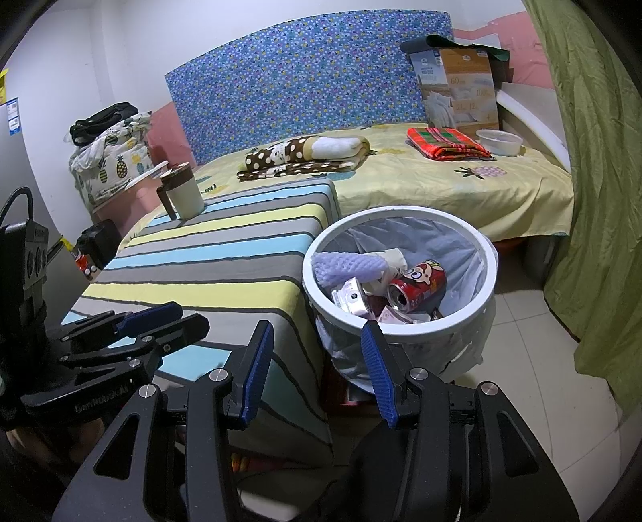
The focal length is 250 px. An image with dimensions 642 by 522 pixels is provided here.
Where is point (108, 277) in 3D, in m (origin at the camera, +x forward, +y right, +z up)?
(0.447, -0.498, -0.025)

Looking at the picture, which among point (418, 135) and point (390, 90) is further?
point (390, 90)

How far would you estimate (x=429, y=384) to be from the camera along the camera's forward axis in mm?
68

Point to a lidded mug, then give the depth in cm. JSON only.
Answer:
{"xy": [181, 195], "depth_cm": 53.4}

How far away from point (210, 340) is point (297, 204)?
31.4cm

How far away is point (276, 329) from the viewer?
0.250m

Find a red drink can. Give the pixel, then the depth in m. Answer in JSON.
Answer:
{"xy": [419, 285], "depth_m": 0.313}

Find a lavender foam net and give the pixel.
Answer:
(347, 267)

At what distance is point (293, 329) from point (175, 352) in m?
0.142

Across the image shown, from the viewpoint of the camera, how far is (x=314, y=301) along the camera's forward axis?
10.11 inches

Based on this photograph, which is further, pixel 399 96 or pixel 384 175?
pixel 399 96

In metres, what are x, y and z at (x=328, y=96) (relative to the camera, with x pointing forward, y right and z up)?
(1.249, 0.091, 1.041)

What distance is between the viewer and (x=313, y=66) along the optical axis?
1126mm

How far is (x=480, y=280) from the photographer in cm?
24.8

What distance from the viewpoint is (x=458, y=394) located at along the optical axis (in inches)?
2.50

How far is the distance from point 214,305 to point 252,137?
1515 mm

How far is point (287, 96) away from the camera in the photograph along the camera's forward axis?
127.2 centimetres

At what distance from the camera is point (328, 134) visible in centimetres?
132.5

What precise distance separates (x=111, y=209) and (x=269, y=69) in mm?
1277

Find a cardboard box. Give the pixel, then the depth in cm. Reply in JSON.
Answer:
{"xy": [458, 88], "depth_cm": 77.7}

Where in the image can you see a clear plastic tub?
(500,143)

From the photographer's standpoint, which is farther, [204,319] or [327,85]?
[327,85]

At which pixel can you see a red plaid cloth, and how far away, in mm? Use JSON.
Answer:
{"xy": [445, 145], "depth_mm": 704}
